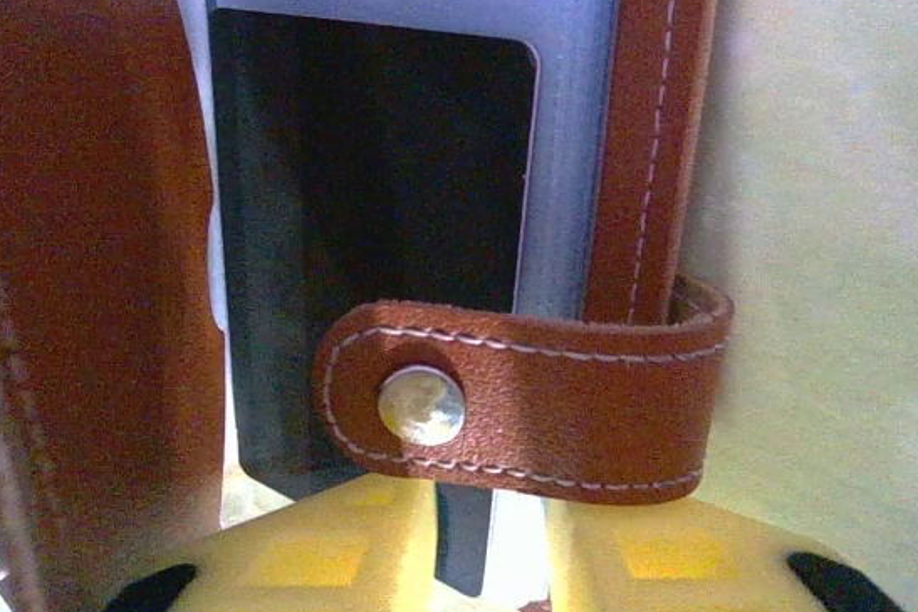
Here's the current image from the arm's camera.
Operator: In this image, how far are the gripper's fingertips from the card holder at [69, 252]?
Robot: 6.2 centimeters
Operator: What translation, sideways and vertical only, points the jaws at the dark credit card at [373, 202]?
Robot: left by 1.6 centimeters, then up by 4.0 centimeters
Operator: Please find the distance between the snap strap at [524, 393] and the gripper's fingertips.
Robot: 3.3 centimeters
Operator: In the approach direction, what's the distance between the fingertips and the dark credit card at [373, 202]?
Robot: 1.1 centimeters
